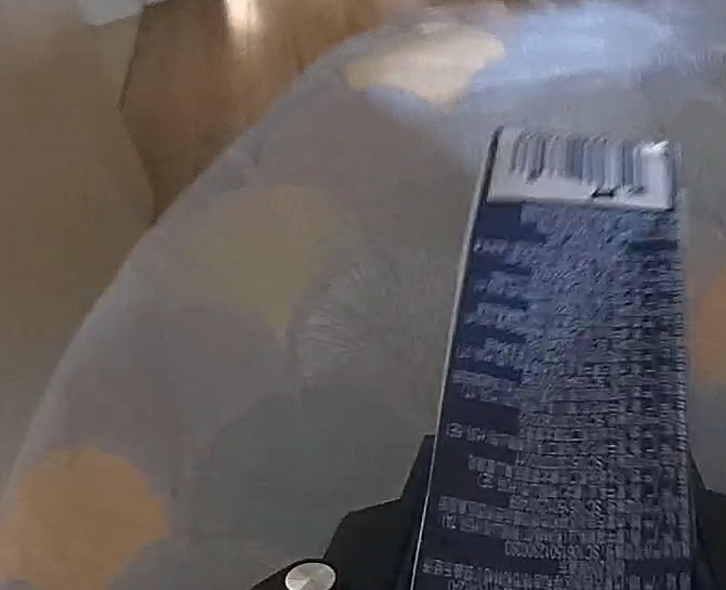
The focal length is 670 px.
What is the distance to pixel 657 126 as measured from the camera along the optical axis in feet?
0.670

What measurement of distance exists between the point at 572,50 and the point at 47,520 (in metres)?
0.236

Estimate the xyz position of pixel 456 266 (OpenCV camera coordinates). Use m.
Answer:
(0.025, -0.008, 0.182)

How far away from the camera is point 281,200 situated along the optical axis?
0.205 metres

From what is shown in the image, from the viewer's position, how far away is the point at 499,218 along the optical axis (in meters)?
0.119

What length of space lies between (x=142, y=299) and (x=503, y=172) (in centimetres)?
11.8

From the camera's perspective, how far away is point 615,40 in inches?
9.21

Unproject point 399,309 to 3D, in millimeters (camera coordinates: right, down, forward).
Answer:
(10, 4, 176)

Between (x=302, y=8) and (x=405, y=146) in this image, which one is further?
(x=302, y=8)

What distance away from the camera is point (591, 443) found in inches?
3.56

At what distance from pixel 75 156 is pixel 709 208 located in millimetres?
871

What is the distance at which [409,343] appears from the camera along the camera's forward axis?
0.170 metres

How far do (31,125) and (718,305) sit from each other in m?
0.788

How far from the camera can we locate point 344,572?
84 mm

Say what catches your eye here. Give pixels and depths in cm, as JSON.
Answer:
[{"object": "long dark blue carton", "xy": [567, 348], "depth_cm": 10.1}]

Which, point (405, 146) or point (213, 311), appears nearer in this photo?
point (213, 311)

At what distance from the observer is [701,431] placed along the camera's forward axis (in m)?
0.143

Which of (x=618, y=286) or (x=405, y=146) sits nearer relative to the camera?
(x=618, y=286)
